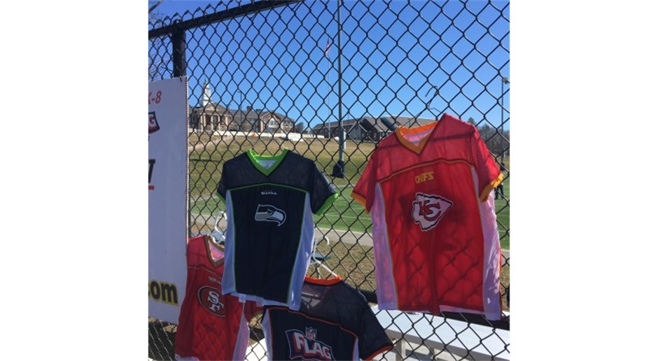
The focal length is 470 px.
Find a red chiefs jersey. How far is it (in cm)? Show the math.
Location: (434, 220)
Edge pixels: (423, 126), (445, 310)
Span in pixels = sqrt((445 - 423)**2 + (310 - 126)**2) = 185 px
True span ~ 59.3 cm
Distance = focal length * true span / span in pixels = 470 * 59.3 / 185 = 150.7 cm
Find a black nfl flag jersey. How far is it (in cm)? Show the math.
Location: (270, 224)
Edge pixels: (262, 303), (285, 149)
Span in pixels = sqrt((285 - 262)**2 + (303 - 149)**2) = 156 px
True span ~ 57.0 cm
Distance = focal length * true span / span in pixels = 470 * 57.0 / 156 = 171.7 cm
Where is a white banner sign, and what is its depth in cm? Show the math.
Location: (168, 196)
Edge pixels: (166, 320), (170, 79)
Span in pixels = sqrt((170 - 166)**2 + (320 - 79)**2) = 241 px
True span ~ 101.7 cm
Distance = focal length * true span / span in pixels = 470 * 101.7 / 241 = 198.3 cm
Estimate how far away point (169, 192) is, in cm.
195.1
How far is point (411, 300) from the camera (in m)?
1.553
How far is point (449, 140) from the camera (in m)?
1.469
